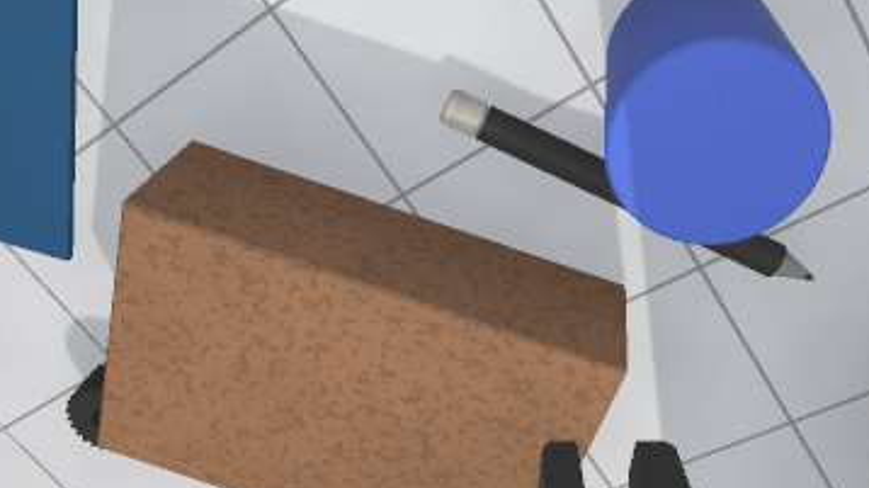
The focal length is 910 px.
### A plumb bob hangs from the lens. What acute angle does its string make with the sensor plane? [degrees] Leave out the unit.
62

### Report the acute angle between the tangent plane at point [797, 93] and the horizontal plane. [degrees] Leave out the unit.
0

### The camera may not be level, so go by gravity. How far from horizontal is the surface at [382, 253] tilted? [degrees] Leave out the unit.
90

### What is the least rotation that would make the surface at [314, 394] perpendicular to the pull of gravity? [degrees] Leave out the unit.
0

